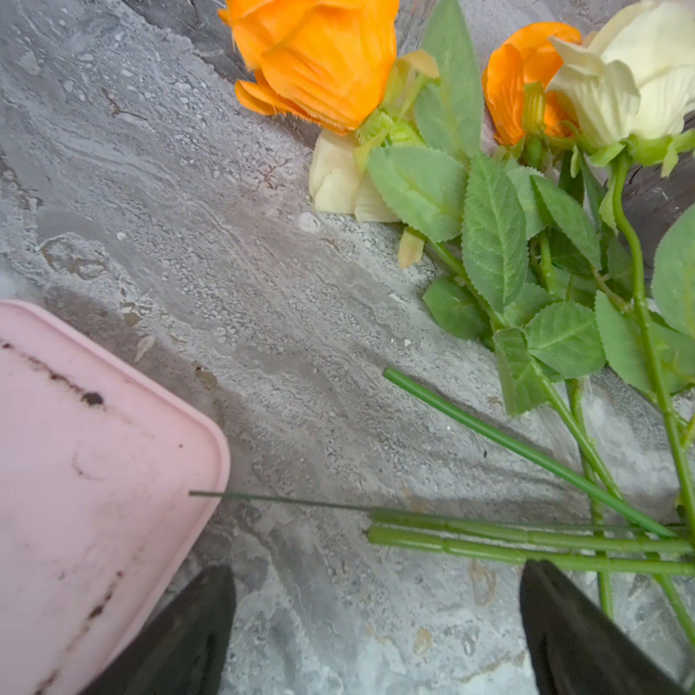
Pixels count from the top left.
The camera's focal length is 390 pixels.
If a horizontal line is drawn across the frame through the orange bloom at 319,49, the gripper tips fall below it.
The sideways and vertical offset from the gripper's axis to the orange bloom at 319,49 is 1.8 centimeters to the left and 11.3 centimeters up.
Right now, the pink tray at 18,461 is 9.6 centimeters from the gripper tips.
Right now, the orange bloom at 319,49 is 14.2 centimeters from the gripper tips.
